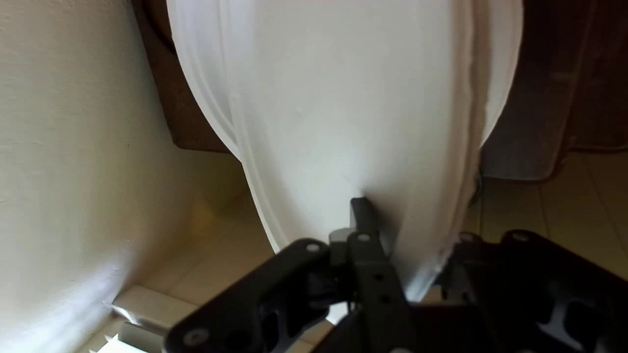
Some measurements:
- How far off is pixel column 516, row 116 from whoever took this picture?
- 257 mm
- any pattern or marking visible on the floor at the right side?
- Yes, the floor has thin straight lines running across it, like seams between tiles or boards.
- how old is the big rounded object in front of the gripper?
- Can't tell its age from the photo.
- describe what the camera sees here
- A black gripper is at the bottom edge with a large white rounded object in front of it, with dark brown surfaces behind, a pale wall on the left and a light floor below.
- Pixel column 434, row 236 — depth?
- 121 mm
